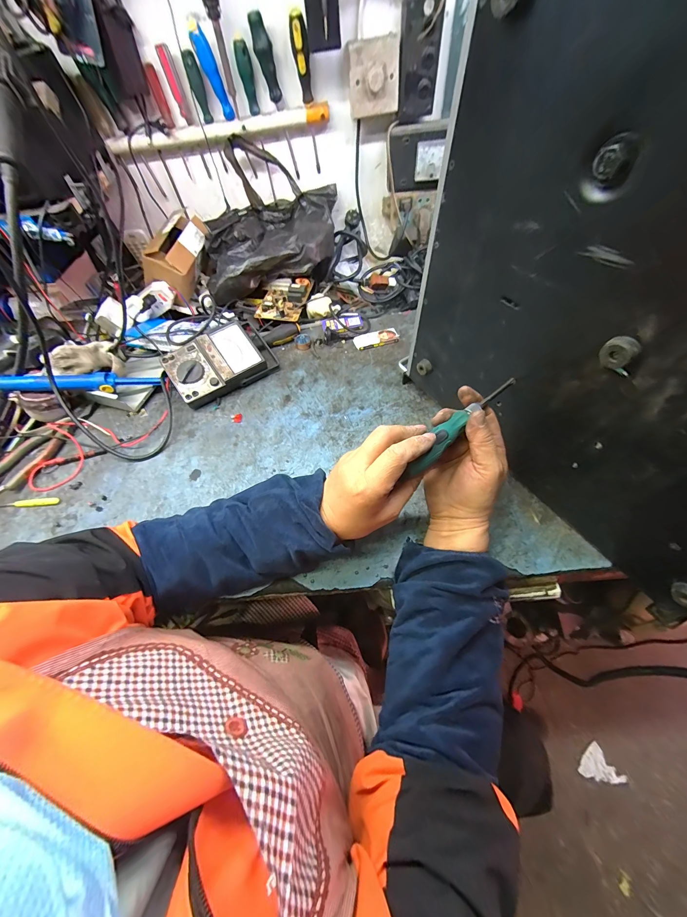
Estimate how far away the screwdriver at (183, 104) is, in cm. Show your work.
Edge pixels: (160, 43), (210, 177)
Real size across the line of sight: about 27.3 cm
Apparent size = sqrt((210 - 160)^2 + (177 - 43)^2) = 143 px
Focal length: about 310 px
Distance = focal length * real size / apparent size = 310 * 27.3 / 143 = 59.2 cm
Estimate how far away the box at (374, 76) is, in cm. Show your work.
Edge pixels: (374, 37), (375, 117)
Real size across the line of sight: about 14.2 cm
Apparent size = sqrt((375 - 374)^2 + (117 - 37)^2) = 80 px
Distance = focal length * real size / apparent size = 310 * 14.2 / 80 = 55.0 cm
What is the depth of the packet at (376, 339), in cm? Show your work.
Edge pixels: (353, 344), (398, 333)
Real size across the line of sight: about 9.8 cm
Apparent size = sqrt((398 - 353)^2 + (344 - 333)^2) = 46 px
Distance = focal length * real size / apparent size = 310 * 9.8 / 46 = 66.0 cm
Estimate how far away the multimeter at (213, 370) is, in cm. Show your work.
Edge pixels: (174, 387), (265, 341)
Real size across the line of sight: about 19.9 cm
Apparent size = sqrt((265 - 174)^2 + (387 - 341)^2) = 102 px
Distance = focal length * real size / apparent size = 310 * 19.9 / 102 = 60.5 cm
